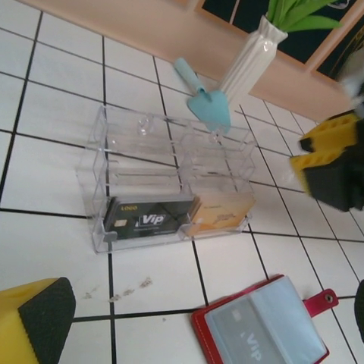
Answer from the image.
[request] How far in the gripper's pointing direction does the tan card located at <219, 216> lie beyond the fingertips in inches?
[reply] 9.3 inches
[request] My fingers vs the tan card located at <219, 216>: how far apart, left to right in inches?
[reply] right: 0.3 inches
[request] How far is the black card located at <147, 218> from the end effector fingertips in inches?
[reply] 8.6 inches
